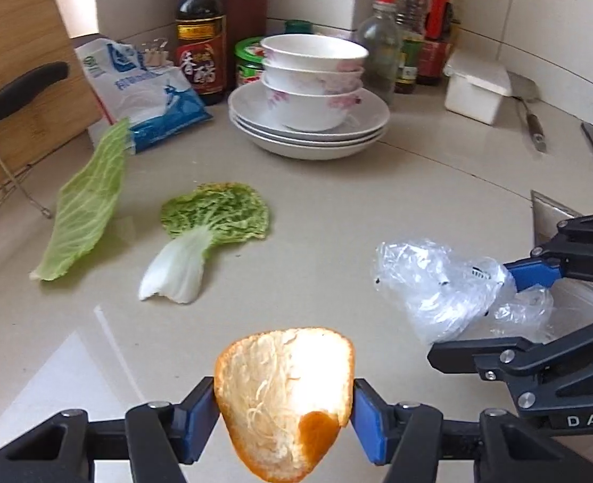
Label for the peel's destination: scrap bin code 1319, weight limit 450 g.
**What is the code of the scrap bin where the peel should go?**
The scrap bin code is 1319.

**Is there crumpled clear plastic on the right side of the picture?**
Yes, there is.

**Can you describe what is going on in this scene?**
A gripper is holding a piece of orange peel over a pale kitchen counter, and a second gripper is at the right edge. Leafy vegetable scraps lie on the counter. Stacked dishes, bottles and a packet stand near the tiled wall.

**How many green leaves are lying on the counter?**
Two leaves

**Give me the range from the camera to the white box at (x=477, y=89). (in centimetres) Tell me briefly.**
Around 55.1 cm.

